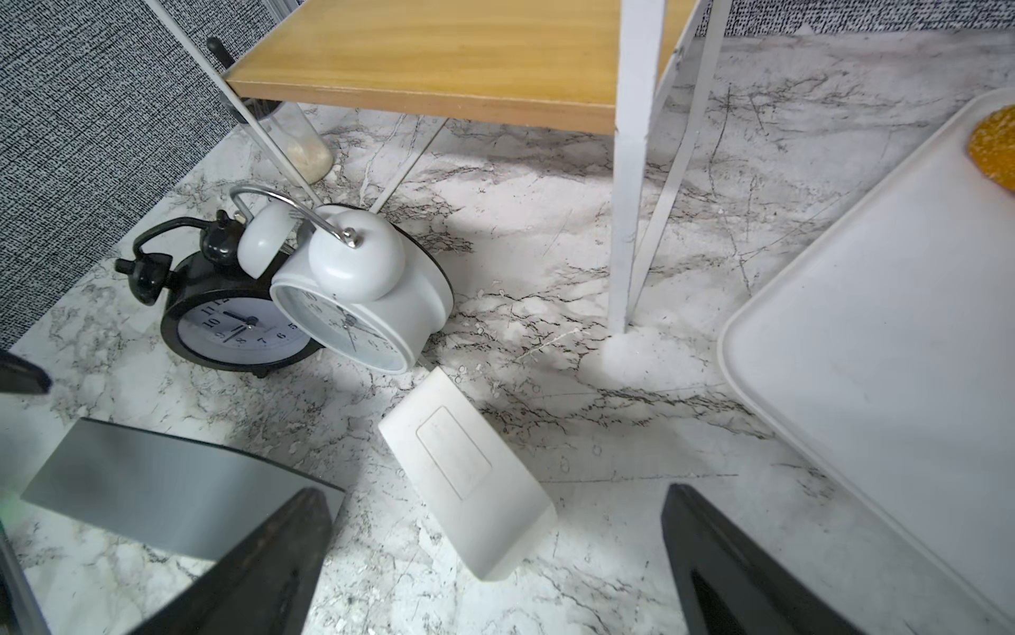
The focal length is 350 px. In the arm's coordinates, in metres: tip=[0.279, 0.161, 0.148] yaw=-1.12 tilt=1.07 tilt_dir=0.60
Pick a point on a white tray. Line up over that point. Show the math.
White tray: at (868, 351)
Spot straight below the gripper: (533, 528)
Offset right in the picture ≈ 0.191 m
Offset up in the picture ≈ 0.087 m
Picture right, in the arm's axes = (cos(yaw), sin(yaw)) = (cos(-1.12), sin(-1.12)) = (0.436, -0.900)
Picture up, in the arm's axes = (-sin(yaw), cos(yaw)) = (0.900, 0.436)
Move = offset right * picture right + offset up * picture up = 0.191 * (0.436, -0.900) + 0.087 * (0.900, 0.436) = (0.162, -0.134) m
Goal = tip + move = (0.279, 0.161) + (0.162, -0.134) = (0.441, 0.027) m
Distance to move = sqrt(0.162^2 + (-0.134)^2) = 0.210 m
Already lined up (within 0.02 m)? 0.210 >= 0.02, so no
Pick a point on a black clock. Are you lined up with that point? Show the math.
Black clock: at (227, 329)
Spot straight below the gripper: (533, 528)
Offset right in the picture ≈ -0.243 m
Offset up in the picture ≈ 0.131 m
Picture right, in the arm's axes = (cos(yaw), sin(yaw)) = (cos(-1.12), sin(-1.12)) = (0.436, -0.900)
Picture up, in the arm's axes = (-sin(yaw), cos(yaw)) = (0.900, 0.436)
Move = offset right * picture right + offset up * picture up = -0.243 * (0.436, -0.900) + 0.131 * (0.900, 0.436) = (0.012, 0.276) m
Goal = tip + move = (0.279, 0.161) + (0.012, 0.276) = (0.291, 0.437) m
Distance to move = sqrt(0.012^2 + 0.276^2) = 0.276 m
Lined up (within 0.02 m)? 0.276 >= 0.02, so no
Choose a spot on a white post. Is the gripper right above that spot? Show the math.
White post: at (636, 104)
Spot straight below the gripper: (533, 528)
Offset right in the picture ≈ 0.056 m
Offset up in the picture ≈ 0.111 m
Picture right, in the arm's axes = (cos(yaw), sin(yaw)) = (cos(-1.12), sin(-1.12)) = (0.436, -0.900)
Picture up, in the arm's axes = (-sin(yaw), cos(yaw)) = (0.900, 0.436)
Move = offset right * picture right + offset up * picture up = 0.056 * (0.436, -0.900) + 0.111 * (0.900, 0.436) = (0.124, -0.002) m
Goal = tip + move = (0.279, 0.161) + (0.124, -0.002) = (0.403, 0.159) m
Distance to move = sqrt(0.124^2 + (-0.002)^2) = 0.124 m
Lined up (within 0.02 m)? 0.124 >= 0.02, so no
